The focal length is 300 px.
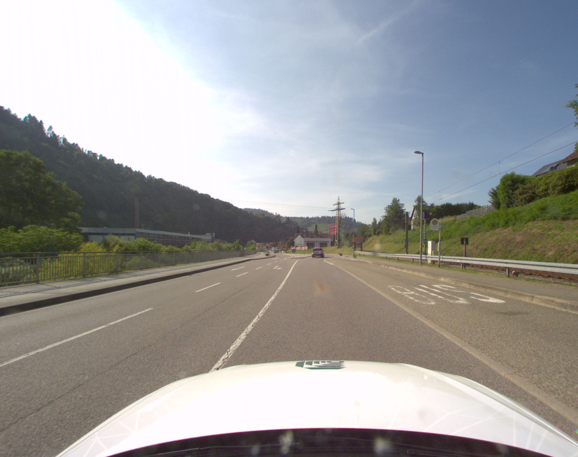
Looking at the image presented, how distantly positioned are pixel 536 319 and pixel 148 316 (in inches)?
329

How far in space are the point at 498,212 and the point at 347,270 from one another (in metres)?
27.1

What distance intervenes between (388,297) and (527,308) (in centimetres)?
335

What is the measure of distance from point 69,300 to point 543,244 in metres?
29.2

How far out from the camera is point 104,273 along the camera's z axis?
55.8ft

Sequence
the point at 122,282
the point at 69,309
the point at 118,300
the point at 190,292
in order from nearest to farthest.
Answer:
the point at 69,309
the point at 118,300
the point at 190,292
the point at 122,282

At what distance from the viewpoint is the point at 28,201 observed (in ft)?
265

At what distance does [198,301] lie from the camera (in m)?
8.90

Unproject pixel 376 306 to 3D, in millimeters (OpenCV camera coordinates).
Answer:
(2250, 1952, 7229)

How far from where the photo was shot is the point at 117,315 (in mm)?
7395

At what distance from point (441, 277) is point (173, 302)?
10551 millimetres

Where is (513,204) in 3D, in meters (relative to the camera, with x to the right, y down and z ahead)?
(29.05, -3.01, 36.00)

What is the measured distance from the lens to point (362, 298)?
8.54m

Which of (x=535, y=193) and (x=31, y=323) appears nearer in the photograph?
(x=31, y=323)

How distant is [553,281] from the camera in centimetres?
1058

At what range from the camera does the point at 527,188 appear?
33.5m

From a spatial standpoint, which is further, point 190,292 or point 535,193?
point 535,193

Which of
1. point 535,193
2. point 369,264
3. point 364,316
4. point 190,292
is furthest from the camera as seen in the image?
point 535,193

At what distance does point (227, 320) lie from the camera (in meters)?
6.51

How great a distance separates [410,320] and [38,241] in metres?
65.7

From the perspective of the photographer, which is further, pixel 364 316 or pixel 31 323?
pixel 31 323

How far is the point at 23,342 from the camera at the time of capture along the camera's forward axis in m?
5.47

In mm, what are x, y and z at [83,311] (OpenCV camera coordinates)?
(-5275, 2144, 8118)
